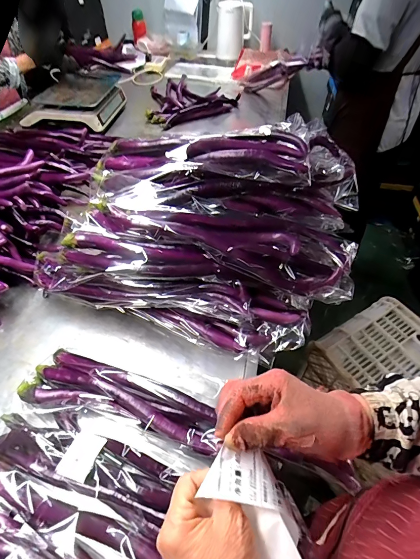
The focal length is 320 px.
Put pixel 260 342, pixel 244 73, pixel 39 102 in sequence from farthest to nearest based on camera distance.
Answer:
pixel 244 73
pixel 39 102
pixel 260 342

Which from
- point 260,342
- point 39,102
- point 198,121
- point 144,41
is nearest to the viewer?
point 260,342

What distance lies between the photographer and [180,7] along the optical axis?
1.950 m

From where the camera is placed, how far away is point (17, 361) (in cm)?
75.0

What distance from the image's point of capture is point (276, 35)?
2.036m

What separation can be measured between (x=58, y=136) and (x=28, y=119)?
0.248 m

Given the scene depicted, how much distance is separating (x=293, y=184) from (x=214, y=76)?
76.00 inches

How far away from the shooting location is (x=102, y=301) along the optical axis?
24.07 inches

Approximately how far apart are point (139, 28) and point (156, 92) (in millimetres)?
851

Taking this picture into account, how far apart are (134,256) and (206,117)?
3.640 feet

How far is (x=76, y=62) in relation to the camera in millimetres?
1268

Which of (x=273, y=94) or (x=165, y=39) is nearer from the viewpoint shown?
(x=273, y=94)

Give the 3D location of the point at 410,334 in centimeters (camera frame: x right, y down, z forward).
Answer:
(56.3, 15.4, 88.7)

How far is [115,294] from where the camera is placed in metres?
0.583

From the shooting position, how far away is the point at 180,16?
1988 millimetres

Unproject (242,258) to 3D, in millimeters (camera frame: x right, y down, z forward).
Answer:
(54, -35, 525)

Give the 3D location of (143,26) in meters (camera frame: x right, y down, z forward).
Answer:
(-0.425, -1.618, 2.015)

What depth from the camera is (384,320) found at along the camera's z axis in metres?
0.918

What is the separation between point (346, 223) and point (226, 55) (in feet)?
6.861

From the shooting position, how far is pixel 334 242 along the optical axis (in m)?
0.576

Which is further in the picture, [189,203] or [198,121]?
[198,121]

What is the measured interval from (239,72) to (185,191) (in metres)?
1.542

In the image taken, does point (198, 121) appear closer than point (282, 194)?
No
